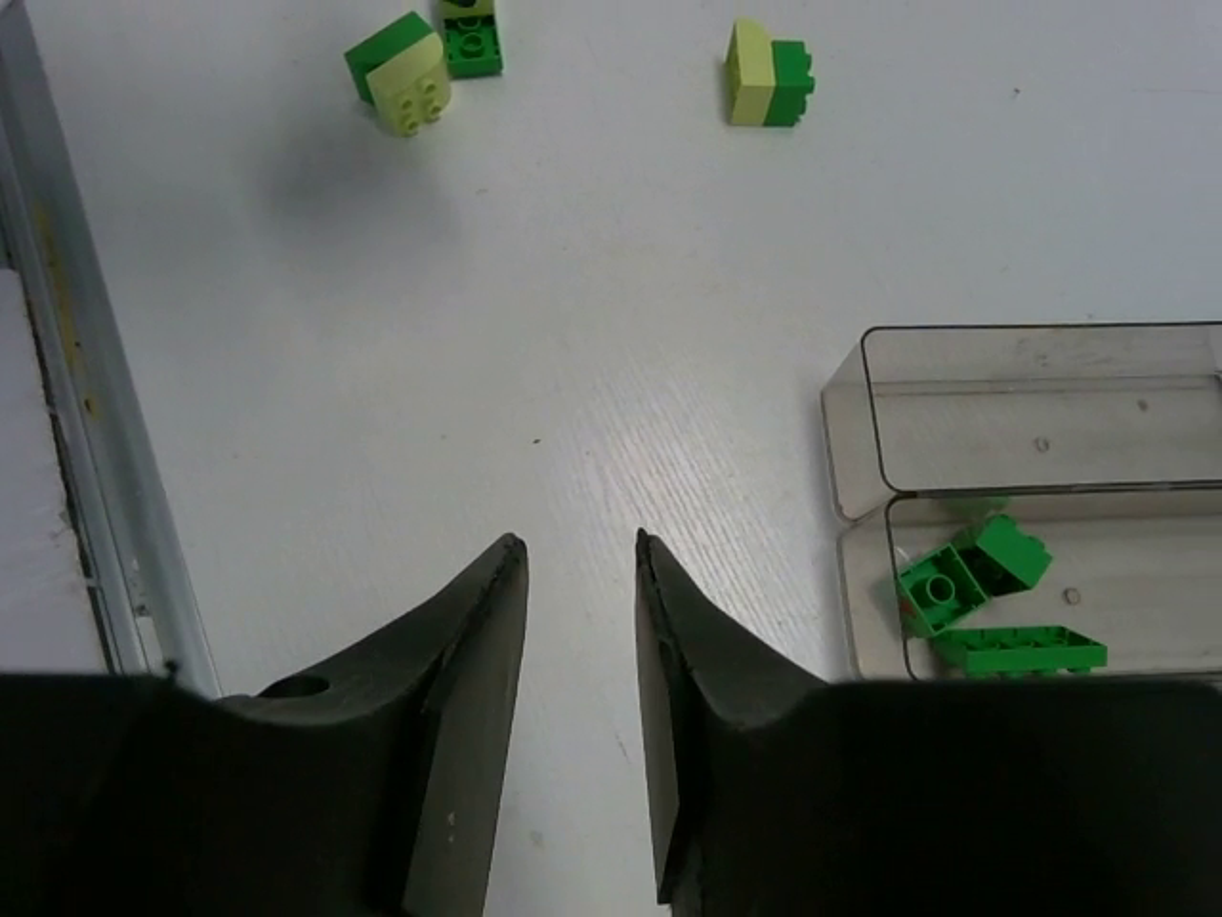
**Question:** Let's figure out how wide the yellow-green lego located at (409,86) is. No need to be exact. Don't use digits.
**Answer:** Four centimetres.

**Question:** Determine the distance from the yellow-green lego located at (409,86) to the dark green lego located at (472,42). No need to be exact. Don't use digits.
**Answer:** Six centimetres.

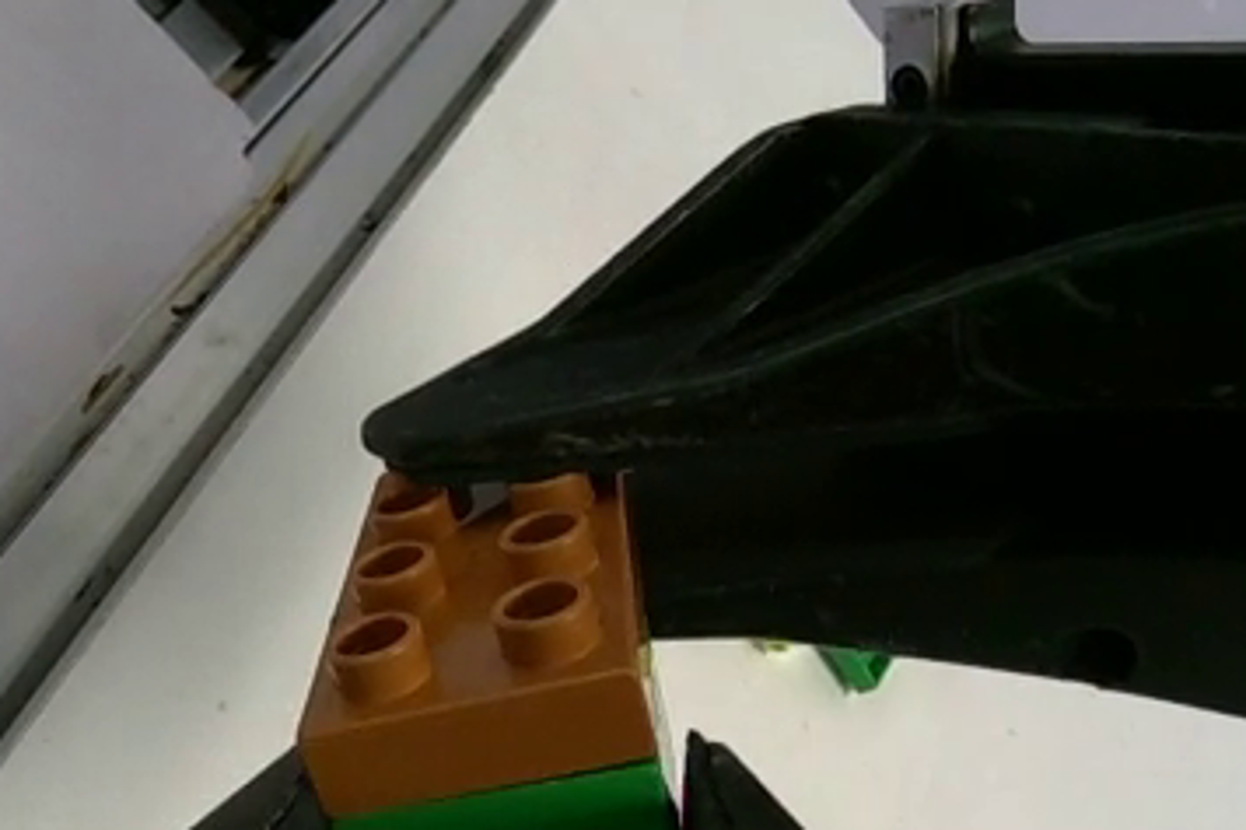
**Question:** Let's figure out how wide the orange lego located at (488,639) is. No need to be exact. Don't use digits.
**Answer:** Three centimetres.

